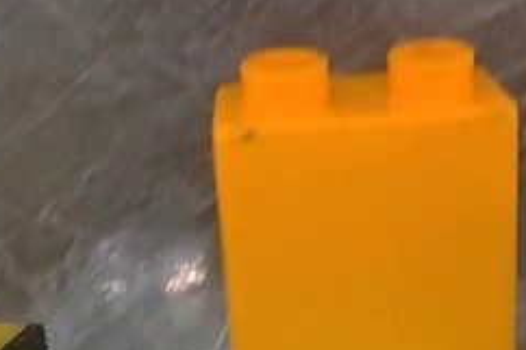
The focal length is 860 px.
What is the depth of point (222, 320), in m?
0.108
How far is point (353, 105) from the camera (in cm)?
9.0
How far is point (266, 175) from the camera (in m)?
0.086
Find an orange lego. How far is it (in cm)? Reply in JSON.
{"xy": [368, 183], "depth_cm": 8.8}
